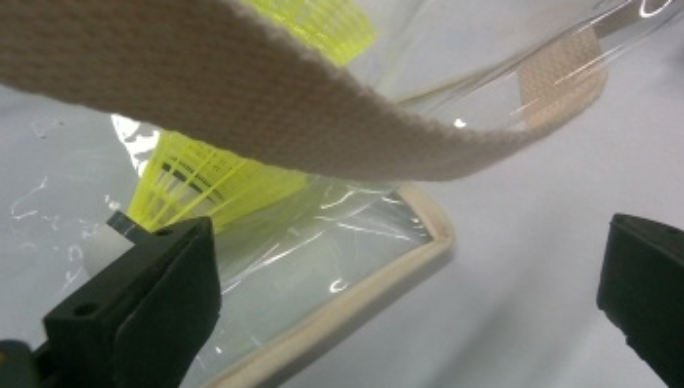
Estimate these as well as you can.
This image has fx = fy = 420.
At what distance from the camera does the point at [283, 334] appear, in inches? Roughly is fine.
6in
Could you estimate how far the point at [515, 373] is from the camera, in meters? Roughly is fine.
0.15m
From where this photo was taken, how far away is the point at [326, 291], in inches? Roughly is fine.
7in
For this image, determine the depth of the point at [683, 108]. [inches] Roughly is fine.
11in
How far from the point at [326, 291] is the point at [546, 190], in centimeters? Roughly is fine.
13cm
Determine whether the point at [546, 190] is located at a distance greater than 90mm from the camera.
yes
